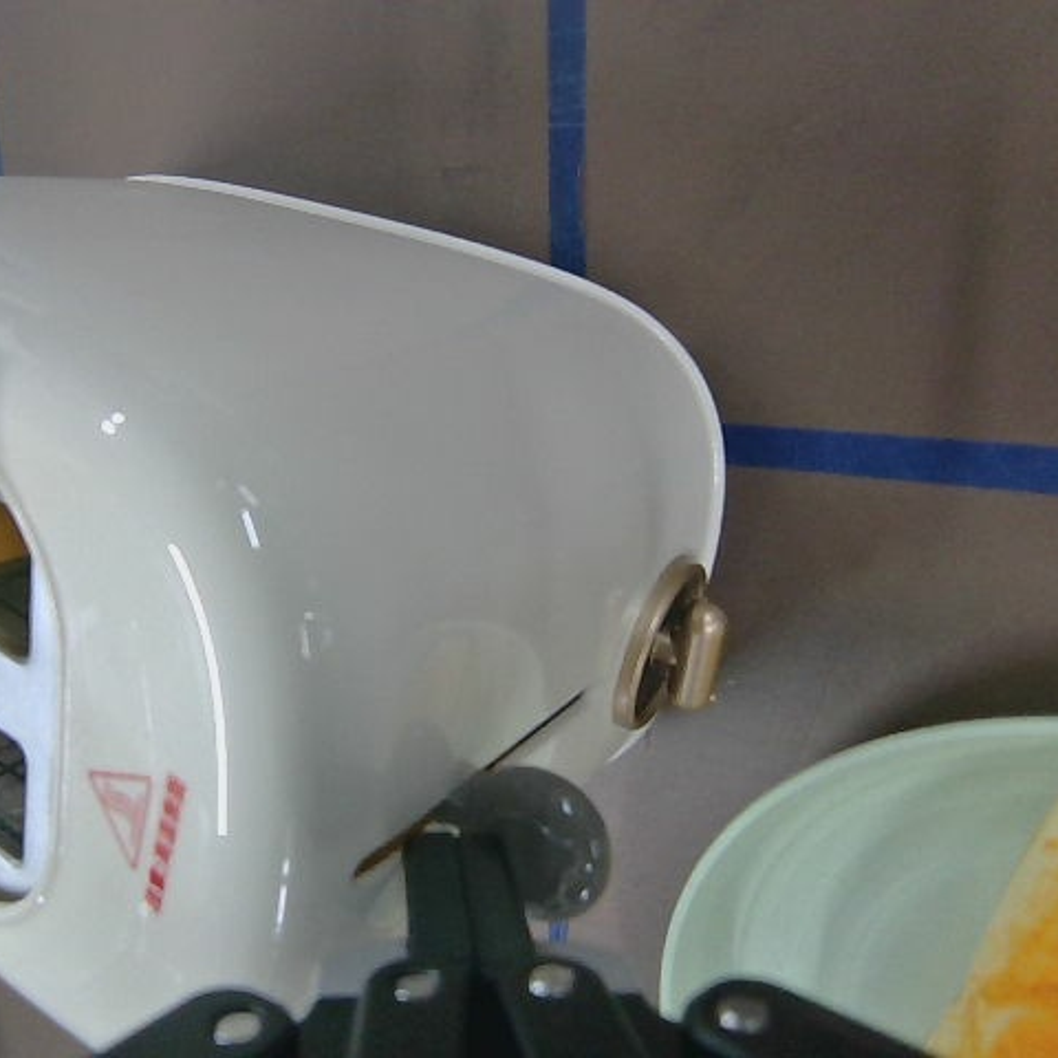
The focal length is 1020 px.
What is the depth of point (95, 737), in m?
0.145
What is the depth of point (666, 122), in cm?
23.8
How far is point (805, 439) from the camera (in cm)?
23.7
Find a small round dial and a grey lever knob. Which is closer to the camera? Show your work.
Small round dial: pixel (673, 642), depth ≈ 21.6 cm
Grey lever knob: pixel (554, 843), depth ≈ 15.4 cm
Comparison: 15.4 < 21.6
Closer: grey lever knob
